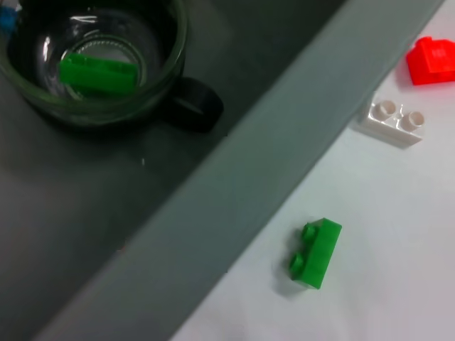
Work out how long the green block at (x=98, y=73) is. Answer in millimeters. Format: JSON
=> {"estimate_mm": 33}
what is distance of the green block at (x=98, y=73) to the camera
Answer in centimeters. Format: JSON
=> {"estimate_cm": 19}
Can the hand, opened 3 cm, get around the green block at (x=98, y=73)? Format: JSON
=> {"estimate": true}
